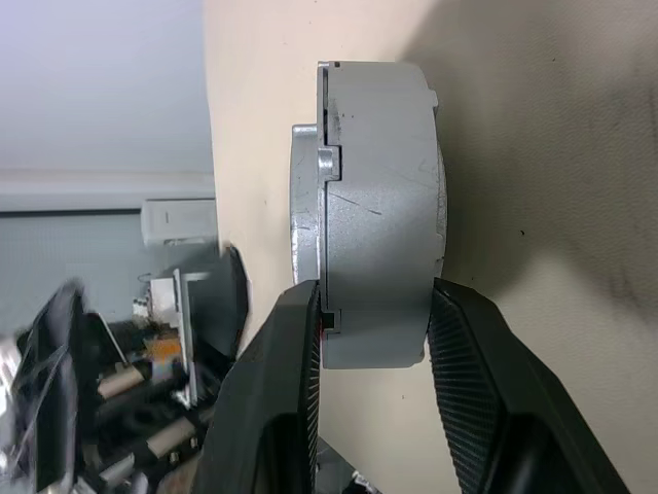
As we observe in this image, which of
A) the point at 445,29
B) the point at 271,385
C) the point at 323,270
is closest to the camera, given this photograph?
the point at 271,385

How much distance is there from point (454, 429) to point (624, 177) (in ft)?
0.21

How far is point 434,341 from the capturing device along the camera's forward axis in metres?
0.09

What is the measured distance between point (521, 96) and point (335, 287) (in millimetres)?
72

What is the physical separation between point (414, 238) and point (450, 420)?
3.6 centimetres

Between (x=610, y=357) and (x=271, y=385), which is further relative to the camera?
(x=610, y=357)

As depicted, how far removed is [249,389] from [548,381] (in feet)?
0.15

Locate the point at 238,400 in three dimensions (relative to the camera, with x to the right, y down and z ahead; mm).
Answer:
(-13, 23, 61)

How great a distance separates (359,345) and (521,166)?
6.4 centimetres

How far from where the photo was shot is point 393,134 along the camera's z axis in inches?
3.44

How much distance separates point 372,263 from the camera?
0.09 metres

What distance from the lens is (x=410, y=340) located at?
9.6cm

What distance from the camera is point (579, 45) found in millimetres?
92

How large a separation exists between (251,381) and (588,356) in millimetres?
83

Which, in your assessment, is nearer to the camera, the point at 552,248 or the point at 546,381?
the point at 546,381

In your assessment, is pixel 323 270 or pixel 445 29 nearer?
pixel 323 270

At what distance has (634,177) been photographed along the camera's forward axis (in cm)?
8.5

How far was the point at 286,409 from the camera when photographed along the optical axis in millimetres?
59

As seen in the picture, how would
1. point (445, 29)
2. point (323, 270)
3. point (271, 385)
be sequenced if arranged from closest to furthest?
point (271, 385), point (323, 270), point (445, 29)

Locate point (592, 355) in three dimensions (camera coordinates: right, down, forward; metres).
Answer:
(0.064, 0.026, 0.097)

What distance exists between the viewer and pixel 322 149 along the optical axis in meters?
0.09

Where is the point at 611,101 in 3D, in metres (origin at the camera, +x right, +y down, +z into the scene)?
(0.062, -0.032, 0.087)

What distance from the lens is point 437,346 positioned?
8.7cm
